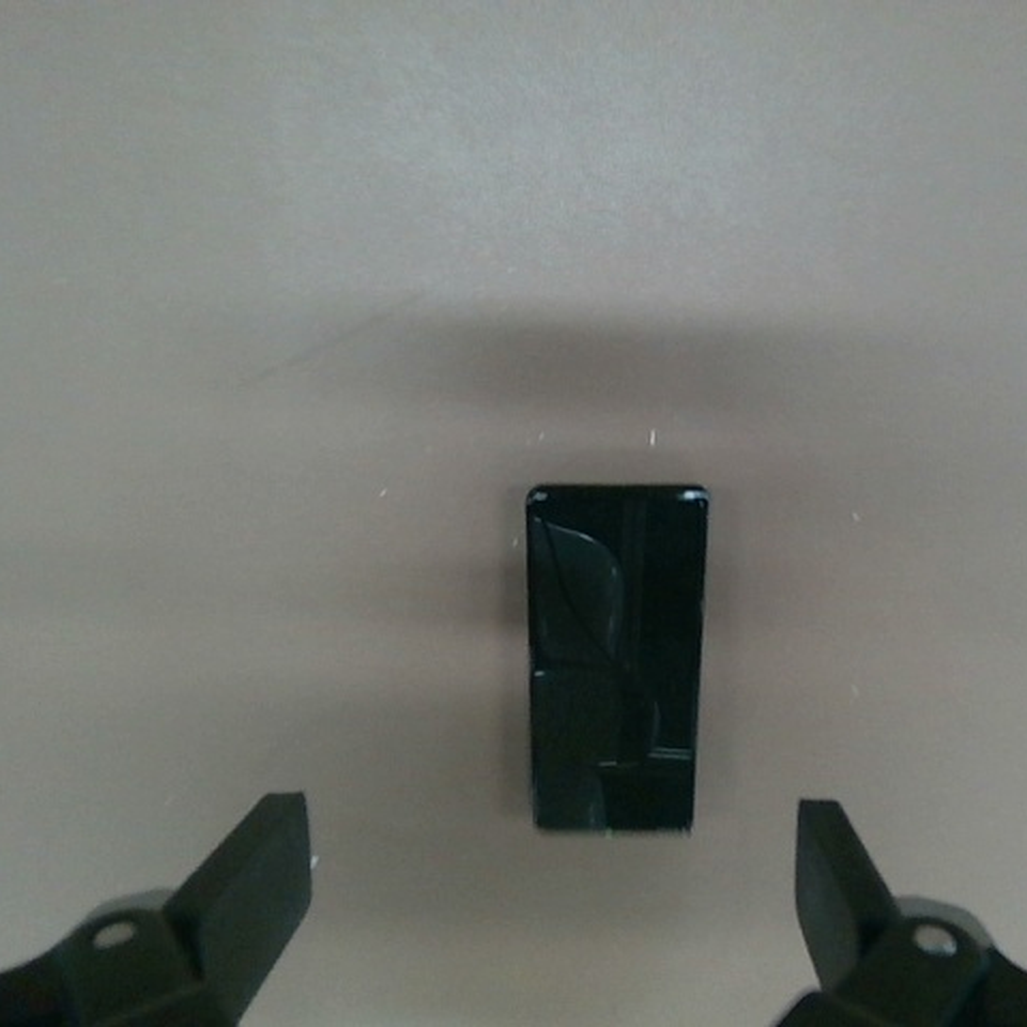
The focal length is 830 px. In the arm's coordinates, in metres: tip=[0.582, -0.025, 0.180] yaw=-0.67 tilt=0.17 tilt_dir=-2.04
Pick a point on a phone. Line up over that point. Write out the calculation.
Phone: at (617, 550)
Going straight down, the gripper lands at: (567, 545)
Error right in the picture ≈ 0.020 m
Error up in the picture ≈ -0.004 m
Picture right, in the arm's axes = (cos(yaw), sin(yaw)) = (cos(-0.67), sin(-0.67)) = (0.784, -0.621)
Picture up, in the arm's axes = (-sin(yaw), cos(yaw)) = (0.621, 0.784)
Move = error right × picture right + error up × picture up = 0.020 × (0.784, -0.621) + (-0.004) × (0.621, 0.784) = (0.013, -0.016) m
New position = tip + move = (0.582, -0.025) + (0.013, -0.016) = (0.595, -0.041) m
Distance to move = √(0.013² + (-0.016)²) = 0.021 m
Already lined up (within 0.02 m)? 0.021 ≥ 0.02, so no
